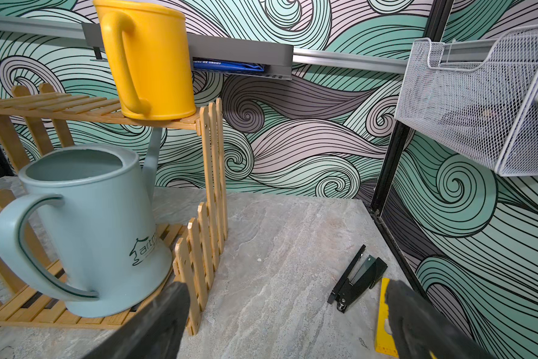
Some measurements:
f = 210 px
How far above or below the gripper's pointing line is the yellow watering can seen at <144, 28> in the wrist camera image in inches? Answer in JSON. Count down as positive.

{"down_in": -4.7}

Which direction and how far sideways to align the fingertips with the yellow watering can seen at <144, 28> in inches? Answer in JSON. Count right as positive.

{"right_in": -6.2}

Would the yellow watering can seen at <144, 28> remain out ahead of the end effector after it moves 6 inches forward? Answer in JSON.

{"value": true}

